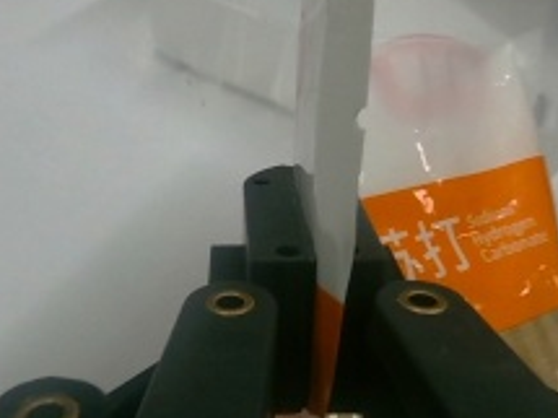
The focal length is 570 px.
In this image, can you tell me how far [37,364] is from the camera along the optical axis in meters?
0.176

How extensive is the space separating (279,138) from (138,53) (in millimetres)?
97

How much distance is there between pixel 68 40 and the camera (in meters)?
0.307

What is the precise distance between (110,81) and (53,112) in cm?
3.7

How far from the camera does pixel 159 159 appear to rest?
0.828ft

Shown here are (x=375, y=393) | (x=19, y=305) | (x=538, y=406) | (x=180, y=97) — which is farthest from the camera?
(x=180, y=97)

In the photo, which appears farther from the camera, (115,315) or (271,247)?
(115,315)

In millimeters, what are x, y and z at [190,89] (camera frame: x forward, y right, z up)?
(293, -46, 62)

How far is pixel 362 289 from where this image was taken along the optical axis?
0.087 metres

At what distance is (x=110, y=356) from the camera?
182mm

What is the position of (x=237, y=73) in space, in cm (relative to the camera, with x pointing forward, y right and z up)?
(28.6, -2.1, 6.8)

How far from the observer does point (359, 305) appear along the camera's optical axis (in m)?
0.087

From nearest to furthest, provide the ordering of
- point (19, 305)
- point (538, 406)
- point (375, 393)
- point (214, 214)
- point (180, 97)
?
point (538, 406), point (375, 393), point (19, 305), point (214, 214), point (180, 97)

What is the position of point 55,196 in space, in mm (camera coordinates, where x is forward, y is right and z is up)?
(227, -91, 5)

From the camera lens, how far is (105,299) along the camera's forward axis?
0.646 ft

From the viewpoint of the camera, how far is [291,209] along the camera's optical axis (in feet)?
0.335

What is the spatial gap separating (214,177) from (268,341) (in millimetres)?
187

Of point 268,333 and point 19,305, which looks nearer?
point 268,333

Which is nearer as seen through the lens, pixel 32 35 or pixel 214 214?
pixel 214 214

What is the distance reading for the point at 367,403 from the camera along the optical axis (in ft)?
0.282

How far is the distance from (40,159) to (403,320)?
208mm

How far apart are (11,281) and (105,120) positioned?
98mm

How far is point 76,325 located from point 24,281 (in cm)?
2.7
